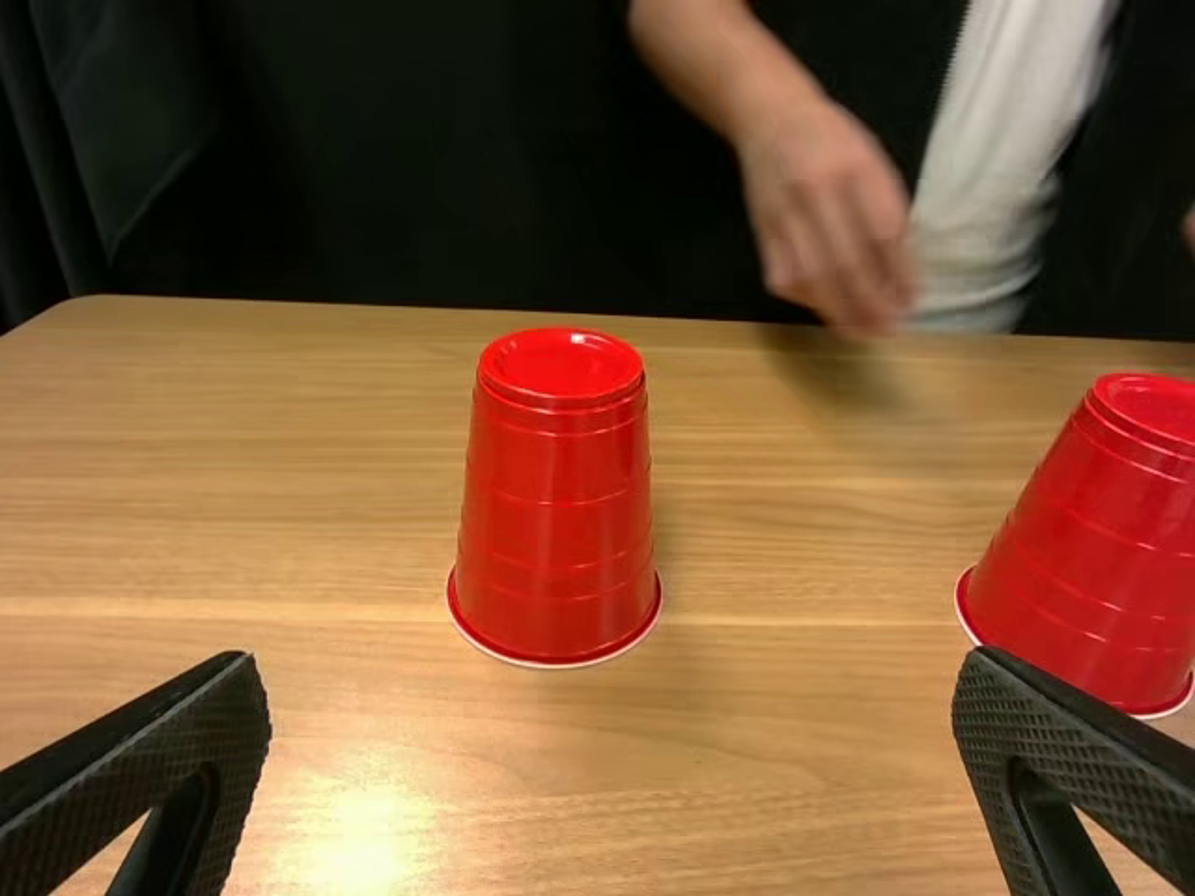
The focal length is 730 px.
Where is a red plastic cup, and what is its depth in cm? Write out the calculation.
Location: (553, 587)
Edge pixels: (554, 329), (554, 665)
Apparent size = 665 - 329 = 336 px
Actual size: about 13.4 cm
Distance = focal length * actual size / apparent size = 730 * 13.4 / 336 = 29.1 cm
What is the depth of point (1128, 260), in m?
0.682
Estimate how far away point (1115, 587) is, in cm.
27.3
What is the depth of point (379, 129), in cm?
60.7
